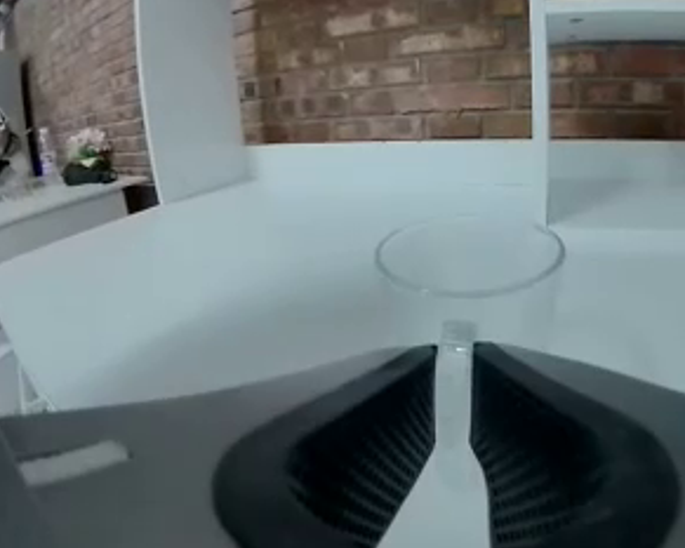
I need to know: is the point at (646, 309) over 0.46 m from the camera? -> no
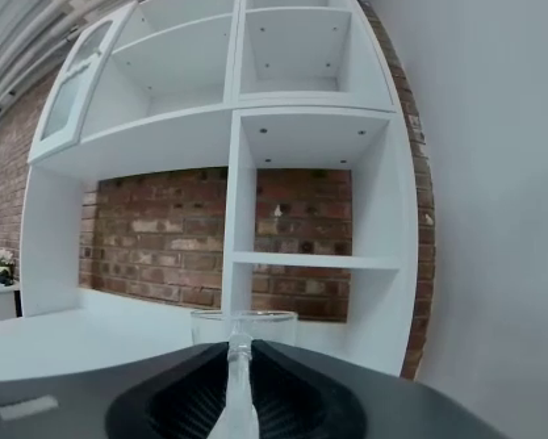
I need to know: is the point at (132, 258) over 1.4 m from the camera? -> no
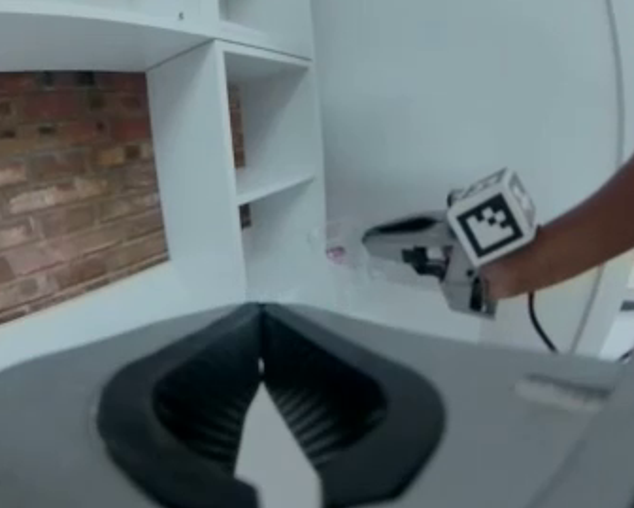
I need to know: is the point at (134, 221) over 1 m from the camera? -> no
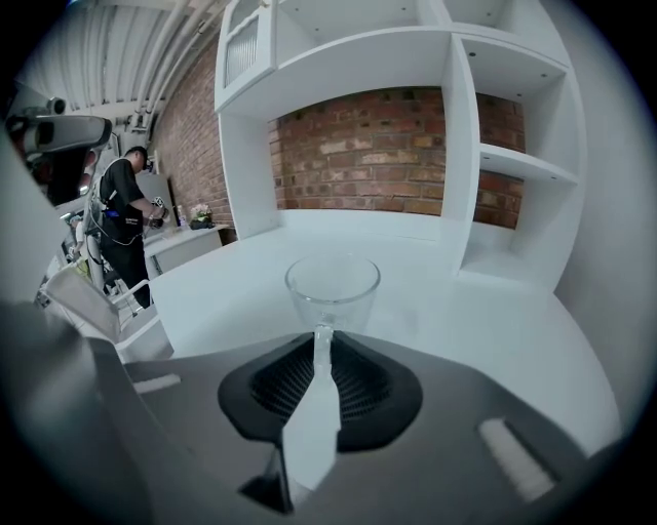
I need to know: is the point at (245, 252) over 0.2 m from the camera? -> yes
